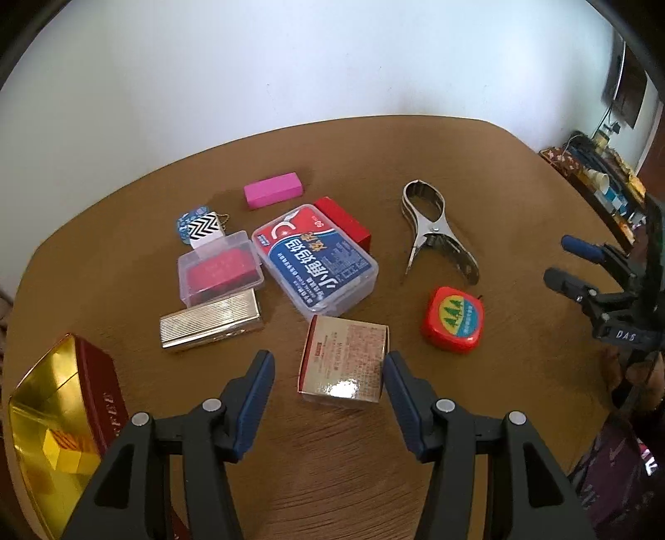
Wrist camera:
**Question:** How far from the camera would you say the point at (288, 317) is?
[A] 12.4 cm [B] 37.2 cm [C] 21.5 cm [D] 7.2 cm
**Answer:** C

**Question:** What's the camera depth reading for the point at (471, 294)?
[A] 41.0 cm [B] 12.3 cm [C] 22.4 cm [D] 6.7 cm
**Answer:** C

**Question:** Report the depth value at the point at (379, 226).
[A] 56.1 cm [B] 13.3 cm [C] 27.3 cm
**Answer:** C

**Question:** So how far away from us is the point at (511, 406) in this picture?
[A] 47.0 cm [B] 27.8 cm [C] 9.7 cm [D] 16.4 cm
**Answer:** D

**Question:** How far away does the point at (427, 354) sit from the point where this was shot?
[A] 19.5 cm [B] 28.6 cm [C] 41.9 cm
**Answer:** A

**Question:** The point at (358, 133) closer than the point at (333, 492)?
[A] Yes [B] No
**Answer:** B

